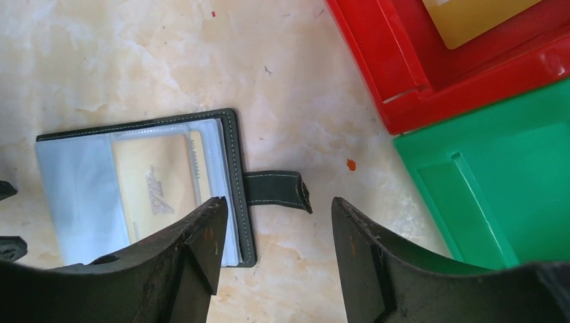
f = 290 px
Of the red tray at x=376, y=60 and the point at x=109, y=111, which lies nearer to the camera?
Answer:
the red tray at x=376, y=60
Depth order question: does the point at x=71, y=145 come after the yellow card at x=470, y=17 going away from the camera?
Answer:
yes
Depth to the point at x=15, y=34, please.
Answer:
21 centimeters
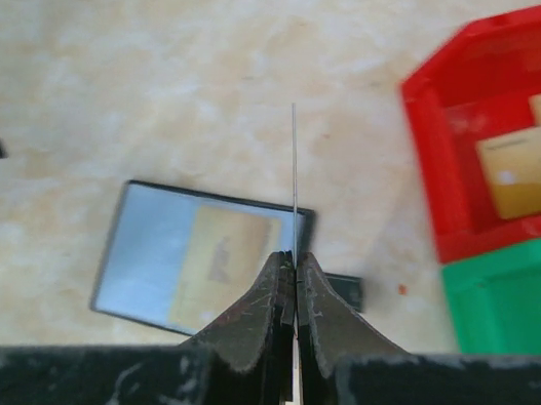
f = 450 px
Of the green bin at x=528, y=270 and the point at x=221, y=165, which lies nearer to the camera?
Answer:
the green bin at x=528, y=270
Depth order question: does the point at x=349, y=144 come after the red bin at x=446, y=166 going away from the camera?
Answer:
yes
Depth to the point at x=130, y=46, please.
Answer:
40 centimeters
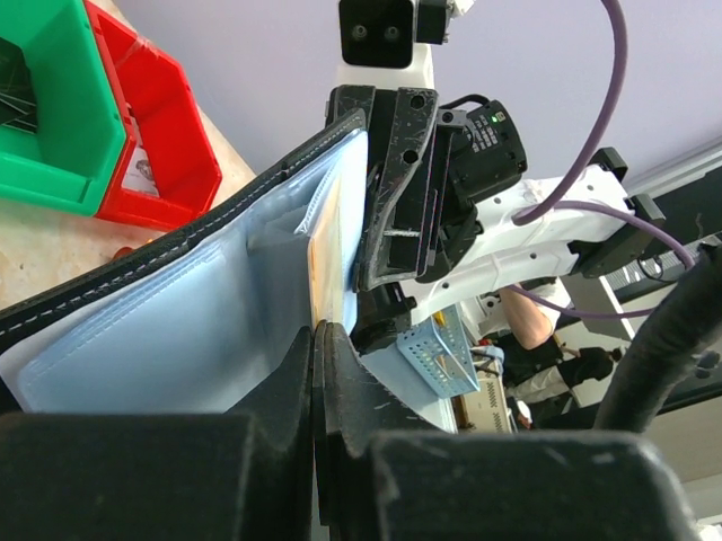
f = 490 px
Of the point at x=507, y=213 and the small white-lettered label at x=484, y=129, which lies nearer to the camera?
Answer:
the small white-lettered label at x=484, y=129
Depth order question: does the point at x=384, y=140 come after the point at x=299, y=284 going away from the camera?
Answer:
yes
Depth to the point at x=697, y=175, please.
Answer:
83 centimeters
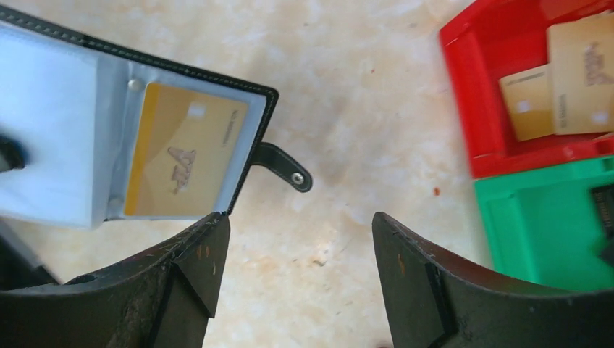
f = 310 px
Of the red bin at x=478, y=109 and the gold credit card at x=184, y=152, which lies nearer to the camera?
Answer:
the gold credit card
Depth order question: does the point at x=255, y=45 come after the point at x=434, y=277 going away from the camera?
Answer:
yes
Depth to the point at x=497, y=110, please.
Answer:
22 centimeters
